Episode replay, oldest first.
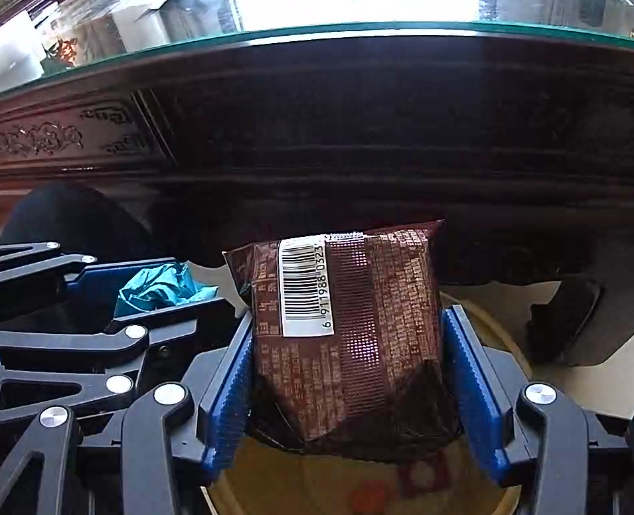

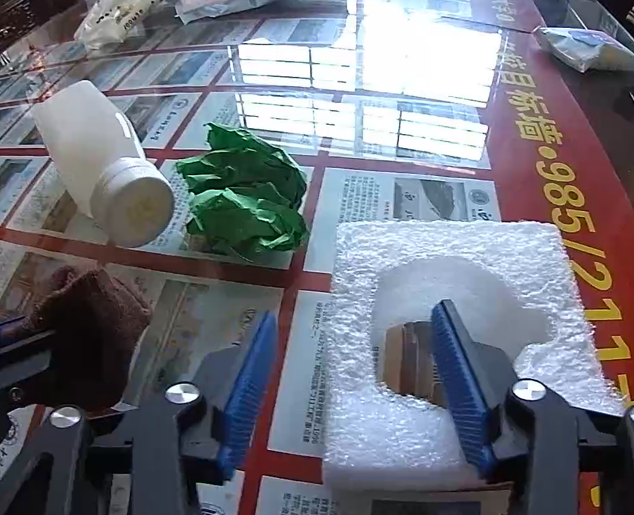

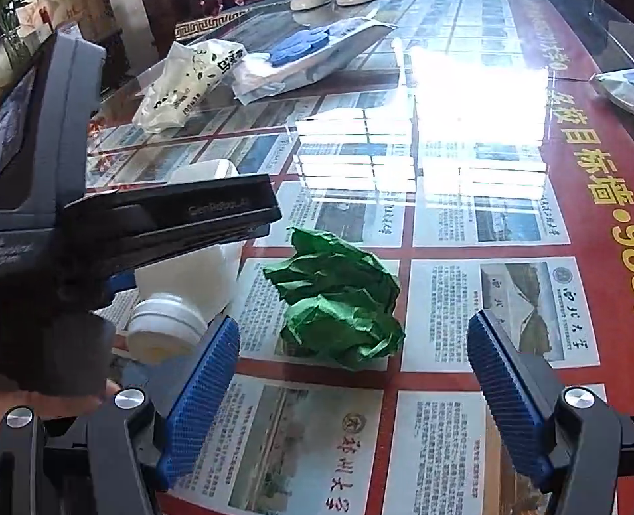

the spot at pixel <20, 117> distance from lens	4.2 inches
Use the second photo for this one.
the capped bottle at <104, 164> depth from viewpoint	6.8 inches
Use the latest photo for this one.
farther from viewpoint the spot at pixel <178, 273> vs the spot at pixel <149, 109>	The spot at pixel <149, 109>
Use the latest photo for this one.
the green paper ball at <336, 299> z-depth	7.6 inches
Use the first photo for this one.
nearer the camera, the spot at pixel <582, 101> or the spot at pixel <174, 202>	The spot at pixel <582, 101>
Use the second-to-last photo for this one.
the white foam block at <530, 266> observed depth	4.7 inches
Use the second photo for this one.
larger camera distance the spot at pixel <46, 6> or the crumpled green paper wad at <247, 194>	The spot at pixel <46, 6>
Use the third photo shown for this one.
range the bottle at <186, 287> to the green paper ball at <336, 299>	3.0 inches
